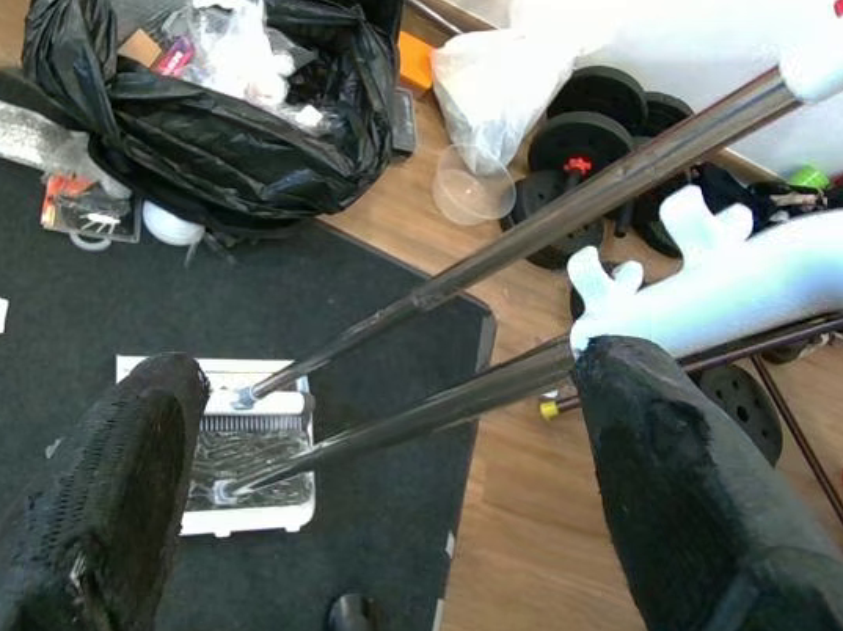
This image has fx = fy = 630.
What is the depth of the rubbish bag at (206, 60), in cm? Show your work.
Real size ≈ 49.4 cm
Edge pixels: (24, 45), (395, 77)
Size in pixels = √((395 − 24)² + (77 − 45)²) = 372 px
Distance from the camera = focal length × real size ÷ size in pixels = 630 × 49.4 ÷ 372 = 83.7 cm
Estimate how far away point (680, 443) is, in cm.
7.4
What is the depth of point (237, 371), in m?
0.878
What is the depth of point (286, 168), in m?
0.893
